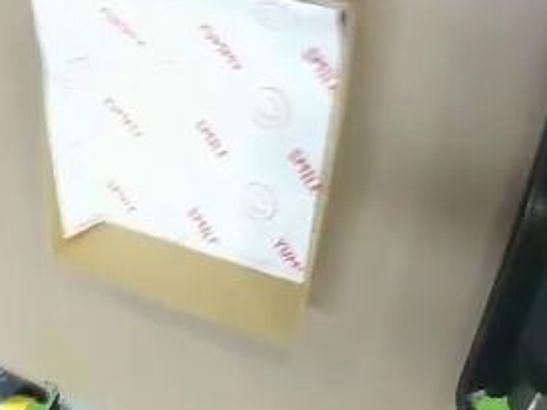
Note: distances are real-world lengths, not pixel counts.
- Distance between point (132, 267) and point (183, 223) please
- That's roughly 32 mm.
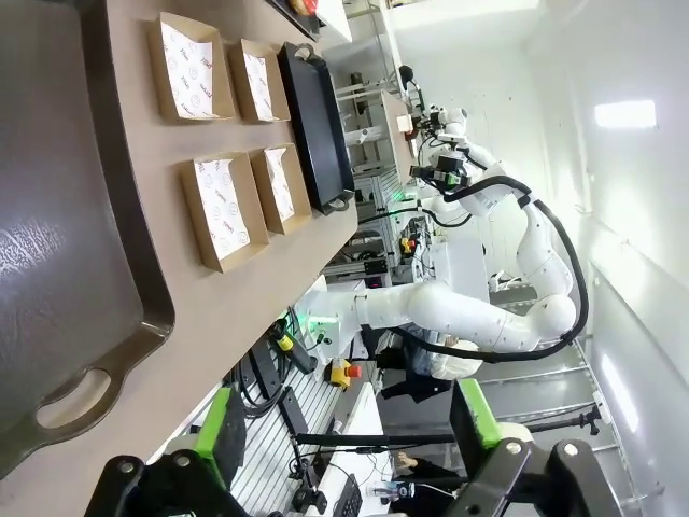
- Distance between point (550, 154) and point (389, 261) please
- That's roughly 2833 mm.
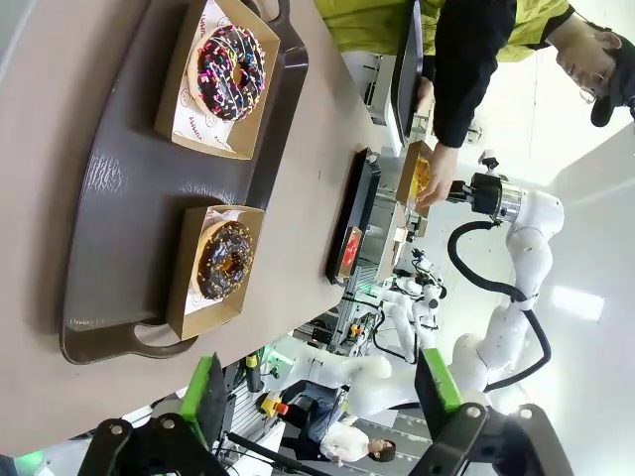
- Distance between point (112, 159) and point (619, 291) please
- That's roughly 3173 mm.
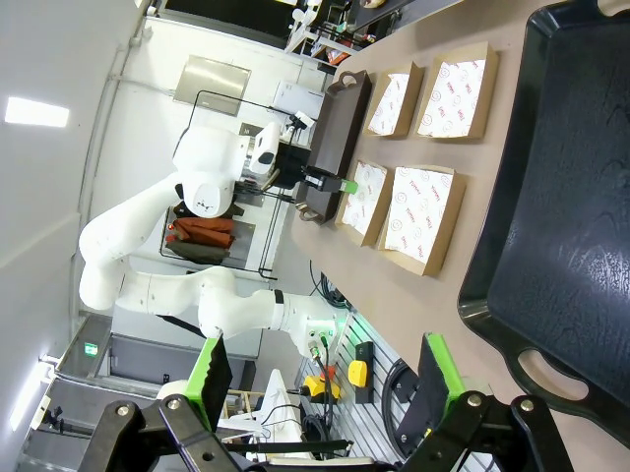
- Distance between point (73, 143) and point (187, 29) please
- That's roughly 1967 mm.
